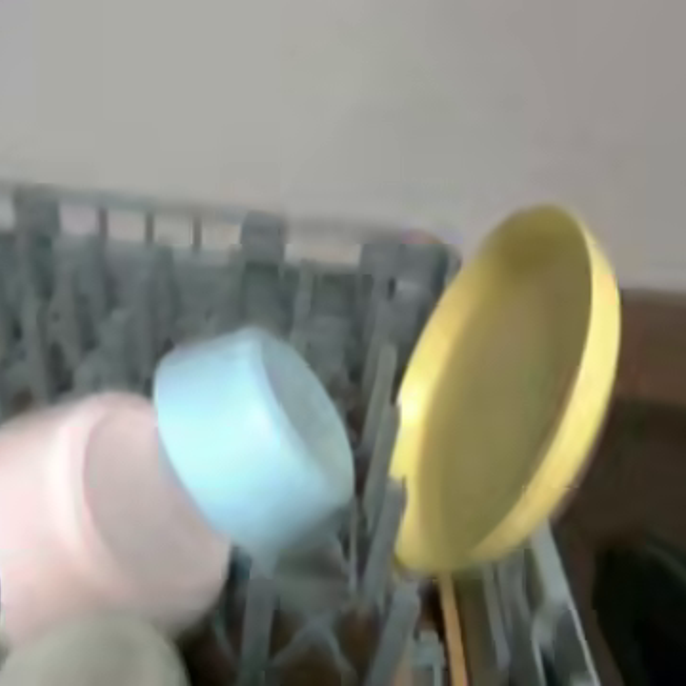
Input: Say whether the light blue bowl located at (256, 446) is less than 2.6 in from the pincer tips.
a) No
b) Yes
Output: a
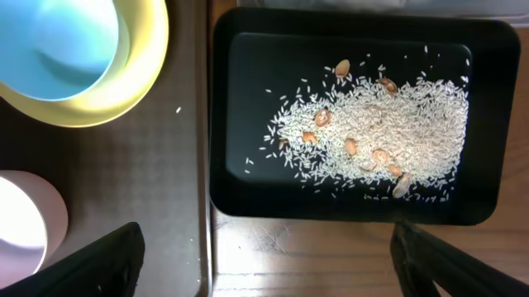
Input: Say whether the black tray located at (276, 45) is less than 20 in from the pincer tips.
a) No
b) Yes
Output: b
